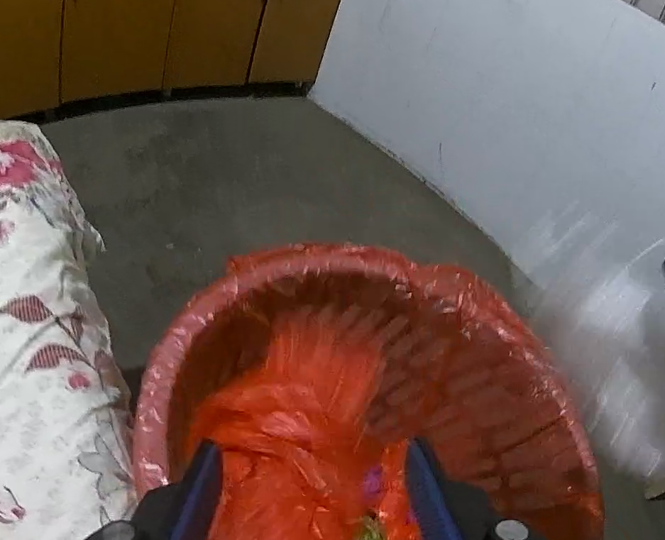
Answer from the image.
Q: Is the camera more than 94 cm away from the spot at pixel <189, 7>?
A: yes
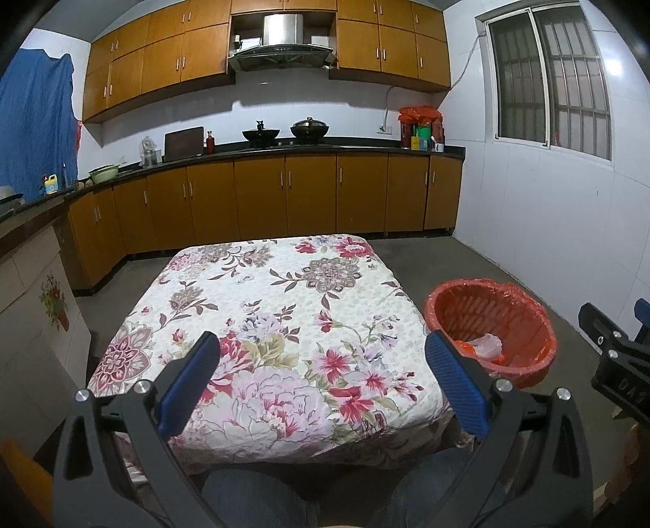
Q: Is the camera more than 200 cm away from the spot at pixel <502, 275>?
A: no
